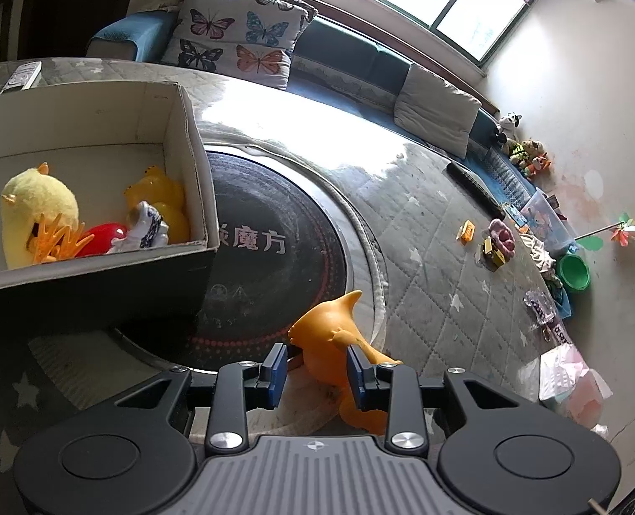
Comparing pixel (387, 303) with pixel (176, 342), the object at greater depth is pixel (387, 303).
The image puts pixel (544, 260) at a depth of 1.325 m.
Of pixel (429, 495) and pixel (450, 306), the more remote from the camera is pixel (450, 306).
As the crow flies, pixel (429, 495) to pixel (544, 260) is 1.742 m.
